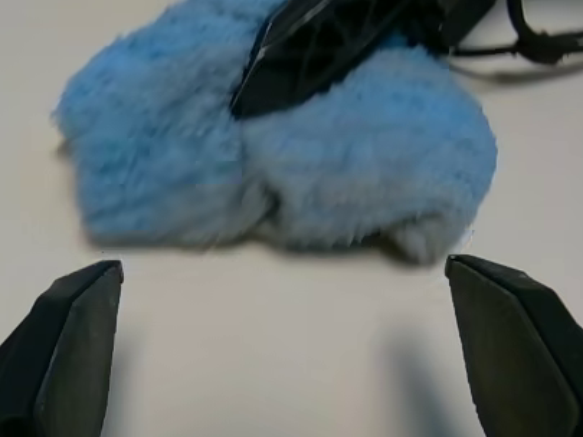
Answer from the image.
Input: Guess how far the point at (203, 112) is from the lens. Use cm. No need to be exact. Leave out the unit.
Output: 18
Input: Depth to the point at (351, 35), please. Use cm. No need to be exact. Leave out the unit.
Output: 19
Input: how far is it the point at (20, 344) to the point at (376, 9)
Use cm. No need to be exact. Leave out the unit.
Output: 16
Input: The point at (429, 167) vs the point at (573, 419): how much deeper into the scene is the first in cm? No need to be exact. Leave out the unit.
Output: 9
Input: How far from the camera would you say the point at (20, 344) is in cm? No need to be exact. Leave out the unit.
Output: 8
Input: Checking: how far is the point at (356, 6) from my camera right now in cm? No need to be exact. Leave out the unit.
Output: 20
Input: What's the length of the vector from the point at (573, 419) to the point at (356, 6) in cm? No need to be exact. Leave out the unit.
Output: 15
